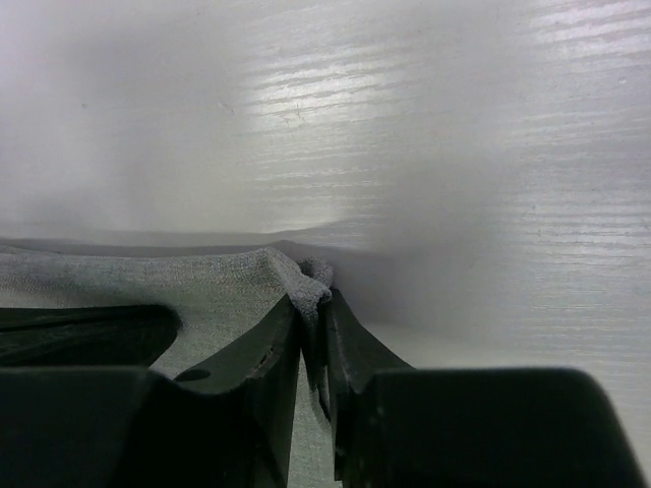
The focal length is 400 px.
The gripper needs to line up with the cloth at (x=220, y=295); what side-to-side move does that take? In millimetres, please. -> Left: 38 millimetres.
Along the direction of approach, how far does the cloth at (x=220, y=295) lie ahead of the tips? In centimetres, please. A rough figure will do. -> ~1 centimetre.
